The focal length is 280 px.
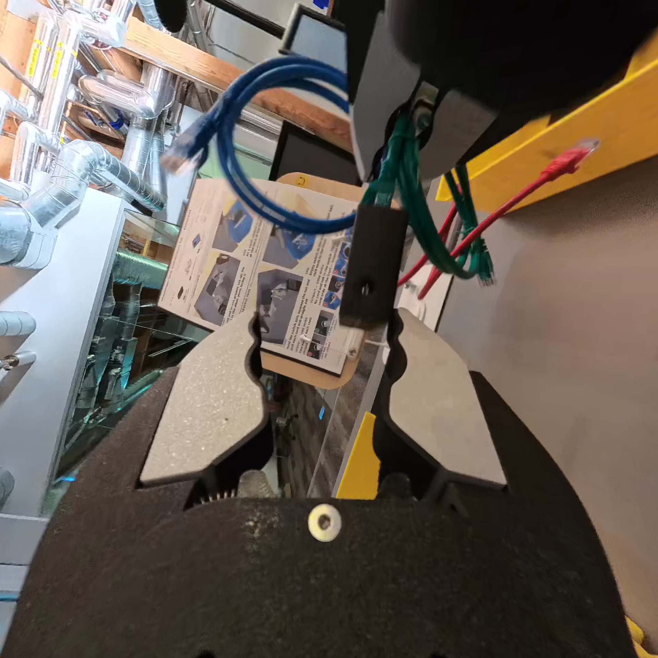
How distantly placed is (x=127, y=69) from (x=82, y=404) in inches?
138.75

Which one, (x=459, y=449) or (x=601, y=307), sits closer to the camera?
(x=459, y=449)

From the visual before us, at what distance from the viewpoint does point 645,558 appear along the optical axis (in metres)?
0.191

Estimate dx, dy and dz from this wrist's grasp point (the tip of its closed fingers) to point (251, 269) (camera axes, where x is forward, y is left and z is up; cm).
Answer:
(34.1, 13.5, 9.5)

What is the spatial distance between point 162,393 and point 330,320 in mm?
389

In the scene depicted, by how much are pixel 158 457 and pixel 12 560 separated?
12.943 ft

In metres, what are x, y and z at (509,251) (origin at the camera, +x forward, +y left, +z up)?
(0.381, -0.250, 0.107)

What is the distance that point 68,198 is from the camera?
213.8cm

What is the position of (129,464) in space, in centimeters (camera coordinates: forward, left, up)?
(6.2, 4.5, -3.0)

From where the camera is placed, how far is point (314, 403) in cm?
393.3

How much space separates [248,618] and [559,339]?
35.4 cm

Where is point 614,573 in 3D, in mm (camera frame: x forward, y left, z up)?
(202, -209, -179)

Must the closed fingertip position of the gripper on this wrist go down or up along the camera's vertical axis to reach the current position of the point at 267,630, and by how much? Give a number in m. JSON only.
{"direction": "down", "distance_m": 0.050}

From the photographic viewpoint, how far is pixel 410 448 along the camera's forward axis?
0.067m

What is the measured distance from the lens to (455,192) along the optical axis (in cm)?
20.3

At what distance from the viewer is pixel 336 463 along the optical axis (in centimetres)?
260.4

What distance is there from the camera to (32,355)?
90.21 inches

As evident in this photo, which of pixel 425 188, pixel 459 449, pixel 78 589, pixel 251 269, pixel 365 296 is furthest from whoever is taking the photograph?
pixel 425 188

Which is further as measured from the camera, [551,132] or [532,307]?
[532,307]

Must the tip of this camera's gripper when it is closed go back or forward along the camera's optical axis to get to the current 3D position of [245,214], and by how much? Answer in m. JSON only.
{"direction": "forward", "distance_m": 0.352}

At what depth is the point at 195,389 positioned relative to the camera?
81 millimetres

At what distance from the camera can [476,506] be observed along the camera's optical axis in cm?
5.6

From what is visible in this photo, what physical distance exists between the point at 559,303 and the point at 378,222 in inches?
11.17

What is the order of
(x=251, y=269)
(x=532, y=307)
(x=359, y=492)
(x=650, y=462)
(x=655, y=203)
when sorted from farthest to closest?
(x=251, y=269) → (x=359, y=492) → (x=532, y=307) → (x=655, y=203) → (x=650, y=462)

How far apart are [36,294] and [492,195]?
3288 millimetres

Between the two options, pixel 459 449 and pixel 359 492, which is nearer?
pixel 459 449

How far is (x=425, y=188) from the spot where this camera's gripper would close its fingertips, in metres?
0.663
